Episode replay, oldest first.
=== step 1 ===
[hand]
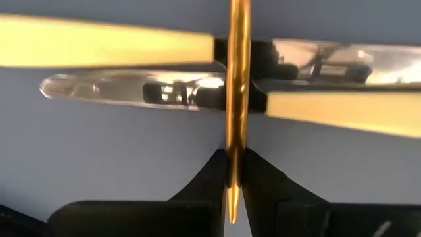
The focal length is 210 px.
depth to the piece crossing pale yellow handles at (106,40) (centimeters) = 7.8
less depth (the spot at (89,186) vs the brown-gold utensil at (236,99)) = brown-gold utensil at (236,99)
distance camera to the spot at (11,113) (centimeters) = 11.7
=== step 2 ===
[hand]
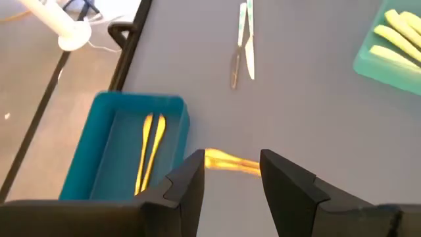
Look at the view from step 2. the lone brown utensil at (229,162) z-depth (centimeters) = 39.1
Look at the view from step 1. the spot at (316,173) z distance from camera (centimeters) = 11.5
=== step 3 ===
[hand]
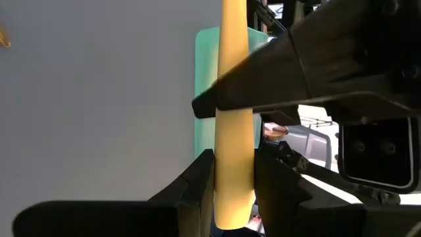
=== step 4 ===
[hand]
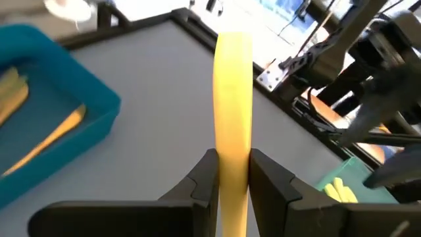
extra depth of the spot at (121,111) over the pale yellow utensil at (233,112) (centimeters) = 27.4
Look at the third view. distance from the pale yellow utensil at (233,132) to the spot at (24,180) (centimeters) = 16.5
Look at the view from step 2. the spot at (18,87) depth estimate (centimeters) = 170.0
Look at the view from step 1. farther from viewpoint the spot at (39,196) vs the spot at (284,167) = spot at (39,196)
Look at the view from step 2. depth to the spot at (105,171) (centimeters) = 42.1
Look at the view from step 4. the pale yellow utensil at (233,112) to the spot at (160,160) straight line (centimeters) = 27.6
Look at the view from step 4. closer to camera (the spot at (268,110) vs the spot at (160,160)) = spot at (160,160)
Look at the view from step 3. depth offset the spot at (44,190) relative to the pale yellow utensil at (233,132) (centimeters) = 7.4
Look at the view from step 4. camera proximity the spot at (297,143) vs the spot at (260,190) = spot at (260,190)
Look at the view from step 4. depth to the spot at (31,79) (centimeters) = 32.5
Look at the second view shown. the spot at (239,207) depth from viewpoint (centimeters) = 36.4
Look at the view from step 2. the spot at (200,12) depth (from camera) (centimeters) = 53.1
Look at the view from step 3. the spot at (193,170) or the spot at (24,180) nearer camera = spot at (193,170)
